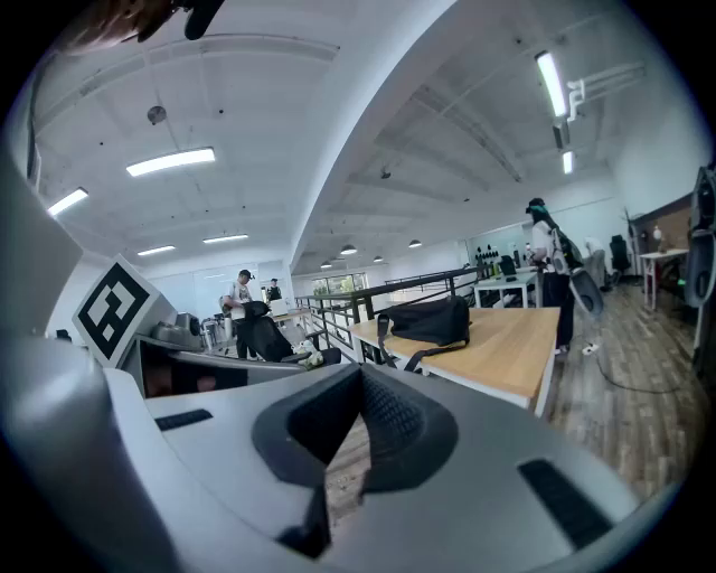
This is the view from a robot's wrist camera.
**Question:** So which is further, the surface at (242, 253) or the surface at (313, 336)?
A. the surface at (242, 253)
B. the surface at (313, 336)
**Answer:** A.

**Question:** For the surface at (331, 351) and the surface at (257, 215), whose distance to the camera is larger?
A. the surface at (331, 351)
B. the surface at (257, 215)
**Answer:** B.

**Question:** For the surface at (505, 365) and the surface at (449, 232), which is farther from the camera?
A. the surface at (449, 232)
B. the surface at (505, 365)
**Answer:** A.

